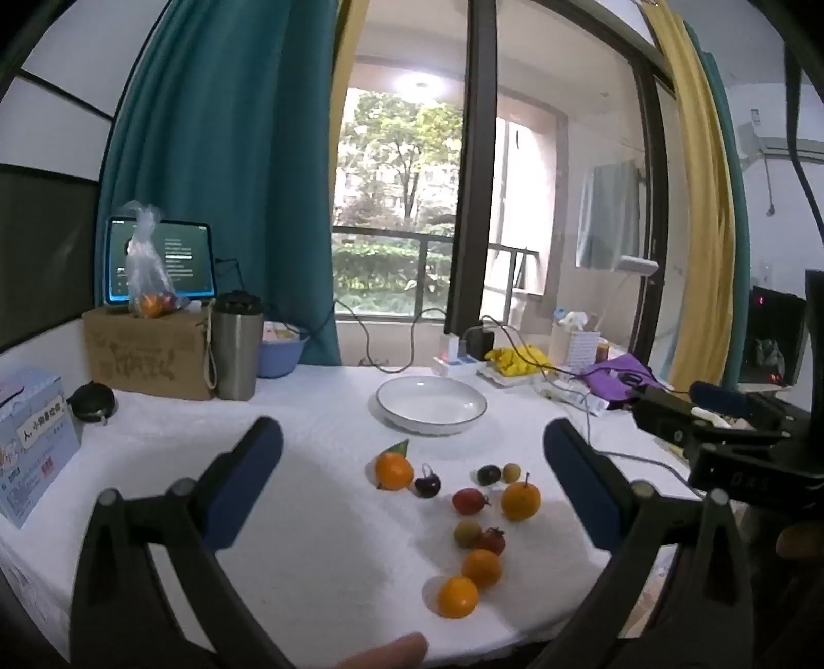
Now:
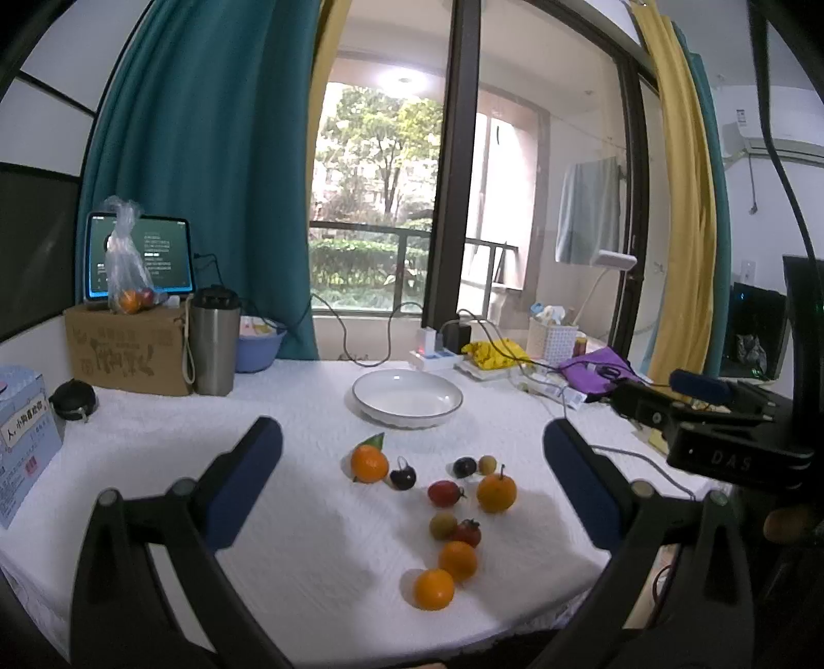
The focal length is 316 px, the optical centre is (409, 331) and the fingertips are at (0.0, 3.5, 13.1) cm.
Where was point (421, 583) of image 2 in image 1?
[445, 590]
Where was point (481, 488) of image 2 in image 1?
[505, 495]
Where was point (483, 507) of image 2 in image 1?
[507, 515]
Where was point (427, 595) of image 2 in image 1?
[451, 602]
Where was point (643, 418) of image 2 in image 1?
[664, 435]
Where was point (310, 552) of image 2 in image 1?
[334, 558]
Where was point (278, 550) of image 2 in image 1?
[301, 556]
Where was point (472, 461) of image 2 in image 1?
[496, 469]
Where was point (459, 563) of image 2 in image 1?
[483, 571]
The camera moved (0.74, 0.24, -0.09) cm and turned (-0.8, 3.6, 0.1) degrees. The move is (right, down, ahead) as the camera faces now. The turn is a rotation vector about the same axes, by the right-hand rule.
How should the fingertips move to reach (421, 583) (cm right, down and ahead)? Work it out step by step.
Match in image 1: (445, 590)
Lens distortion: too large to triangulate
Estimated depth ≈ 17.5 cm
Right of the camera ≈ 0.9 cm
Down from the camera ≈ 18.3 cm
Offset = (right, down, depth) - fingertips = (0.9, 18.3, 17.5) - (0.0, 3.5, 13.1) = (0.9, 14.8, 4.4) cm
Between the fingers? no
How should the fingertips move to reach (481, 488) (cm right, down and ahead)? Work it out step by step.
Match in image 1: (505, 495)
Lens distortion: too large to triangulate
Estimated depth ≈ 28.9 cm
Right of the camera ≈ 7.4 cm
Down from the camera ≈ 16.1 cm
Offset = (right, down, depth) - fingertips = (7.4, 16.1, 28.9) - (0.0, 3.5, 13.1) = (7.4, 12.6, 15.8) cm
Between the fingers? no
